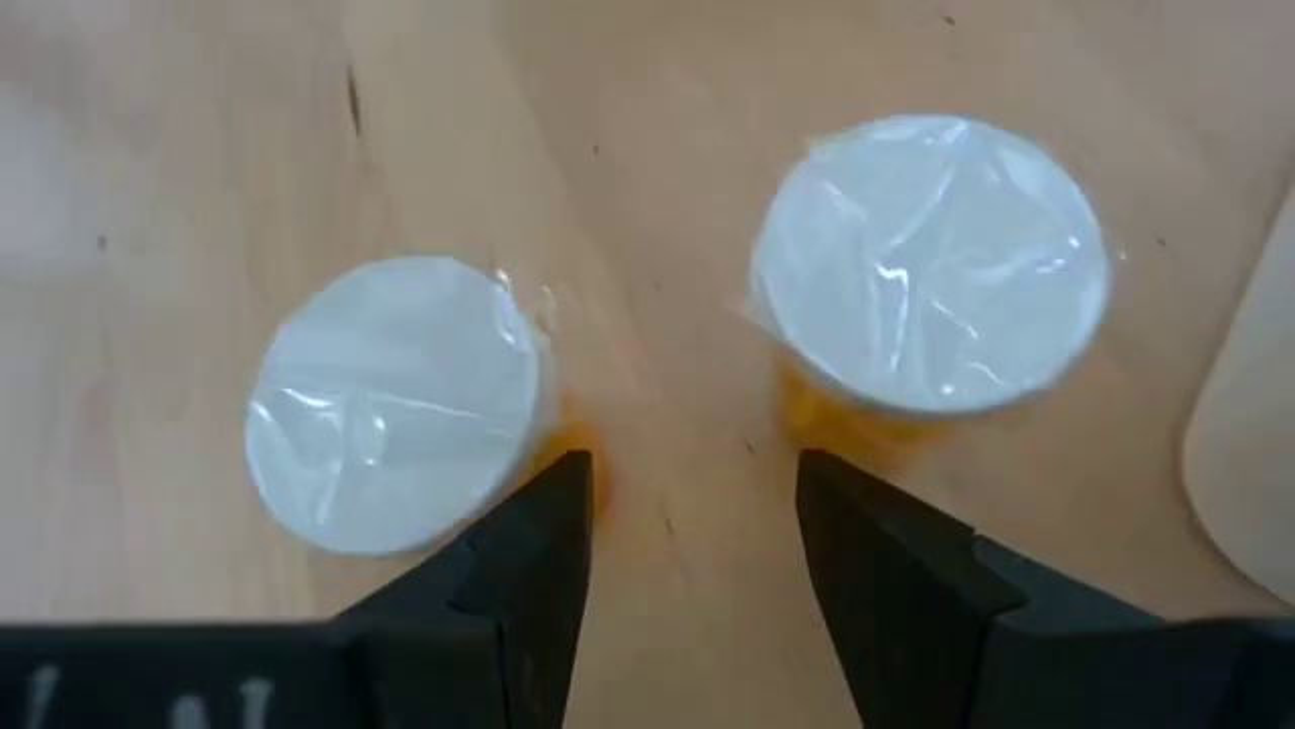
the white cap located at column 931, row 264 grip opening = 4.5 cm
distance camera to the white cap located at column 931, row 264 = 8.6 cm
